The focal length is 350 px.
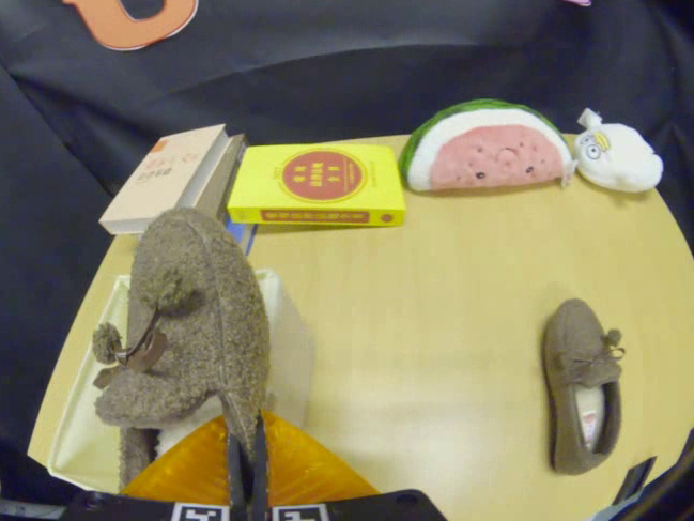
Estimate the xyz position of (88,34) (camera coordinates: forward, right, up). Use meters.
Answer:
(0.464, -0.560, 0.646)

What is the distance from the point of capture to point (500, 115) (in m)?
0.450

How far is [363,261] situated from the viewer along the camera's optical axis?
0.487 meters

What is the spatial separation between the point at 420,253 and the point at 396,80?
0.459m

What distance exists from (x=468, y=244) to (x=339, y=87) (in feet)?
1.565

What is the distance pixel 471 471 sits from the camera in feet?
0.938

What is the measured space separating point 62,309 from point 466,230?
107.6 cm

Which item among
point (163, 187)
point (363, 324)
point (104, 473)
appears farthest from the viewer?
point (163, 187)

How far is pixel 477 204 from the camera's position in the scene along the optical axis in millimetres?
527

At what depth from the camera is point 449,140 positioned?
1.550 ft

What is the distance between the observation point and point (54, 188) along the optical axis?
0.695m

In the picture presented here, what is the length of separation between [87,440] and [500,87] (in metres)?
0.995

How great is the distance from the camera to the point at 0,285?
0.571 meters

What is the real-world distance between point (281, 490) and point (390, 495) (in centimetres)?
3.2

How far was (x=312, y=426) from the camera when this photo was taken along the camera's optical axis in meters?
0.341

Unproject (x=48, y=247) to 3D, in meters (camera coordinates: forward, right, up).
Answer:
(0.711, -0.836, 0.045)

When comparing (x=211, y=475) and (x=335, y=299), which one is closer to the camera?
(x=211, y=475)

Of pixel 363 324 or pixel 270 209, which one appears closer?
pixel 363 324

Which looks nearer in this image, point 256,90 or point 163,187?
point 163,187

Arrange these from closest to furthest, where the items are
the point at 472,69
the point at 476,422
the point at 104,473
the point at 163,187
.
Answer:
the point at 104,473
the point at 476,422
the point at 163,187
the point at 472,69

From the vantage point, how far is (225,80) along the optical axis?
2.095 feet

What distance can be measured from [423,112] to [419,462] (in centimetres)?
75.3

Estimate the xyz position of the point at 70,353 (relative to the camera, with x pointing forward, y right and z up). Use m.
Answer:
(0.421, -0.453, -0.188)
